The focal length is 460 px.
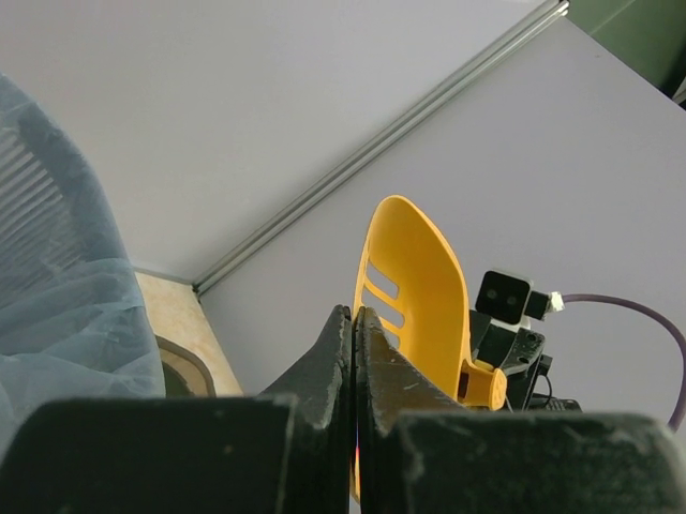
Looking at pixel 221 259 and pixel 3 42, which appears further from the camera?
pixel 221 259

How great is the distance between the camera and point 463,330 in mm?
213

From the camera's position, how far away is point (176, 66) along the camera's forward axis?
1.973ft

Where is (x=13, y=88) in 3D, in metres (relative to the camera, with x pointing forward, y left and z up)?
(0.260, 0.183, 0.094)

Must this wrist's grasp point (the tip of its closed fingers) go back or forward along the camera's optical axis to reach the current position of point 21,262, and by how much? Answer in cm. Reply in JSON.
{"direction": "forward", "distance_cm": 10.4}

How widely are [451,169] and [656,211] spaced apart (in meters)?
0.361

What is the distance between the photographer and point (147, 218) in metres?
0.791

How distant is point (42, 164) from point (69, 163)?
0.53 inches

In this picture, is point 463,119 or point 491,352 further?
point 463,119

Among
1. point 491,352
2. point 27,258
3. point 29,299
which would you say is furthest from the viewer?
point 491,352

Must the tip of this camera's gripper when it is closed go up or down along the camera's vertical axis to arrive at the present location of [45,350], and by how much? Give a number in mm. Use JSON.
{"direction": "down", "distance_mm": 23}

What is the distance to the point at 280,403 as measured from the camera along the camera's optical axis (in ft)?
0.114

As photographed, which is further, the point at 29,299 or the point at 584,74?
the point at 584,74

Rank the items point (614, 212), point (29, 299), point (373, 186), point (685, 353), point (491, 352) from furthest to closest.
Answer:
1. point (373, 186)
2. point (614, 212)
3. point (685, 353)
4. point (491, 352)
5. point (29, 299)

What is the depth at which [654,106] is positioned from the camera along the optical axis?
0.803 metres

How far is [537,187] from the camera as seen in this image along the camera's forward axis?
84.2cm

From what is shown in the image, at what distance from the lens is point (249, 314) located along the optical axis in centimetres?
99.0

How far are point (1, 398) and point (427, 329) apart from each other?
0.553ft

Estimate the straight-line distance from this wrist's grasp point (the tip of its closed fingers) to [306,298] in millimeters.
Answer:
811

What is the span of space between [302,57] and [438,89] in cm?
34.6

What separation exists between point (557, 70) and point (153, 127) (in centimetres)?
74.1

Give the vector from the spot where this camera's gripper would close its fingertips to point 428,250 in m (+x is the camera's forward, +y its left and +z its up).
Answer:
(0.054, -0.034, 0.022)

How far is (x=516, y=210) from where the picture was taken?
0.848 meters

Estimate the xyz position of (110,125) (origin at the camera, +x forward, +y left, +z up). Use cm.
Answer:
(61.7, 30.7, 17.4)

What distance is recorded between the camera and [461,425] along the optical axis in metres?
0.032

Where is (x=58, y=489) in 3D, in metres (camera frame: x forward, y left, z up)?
(0.030, 0.019, -0.015)

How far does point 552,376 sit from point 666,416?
0.557 feet
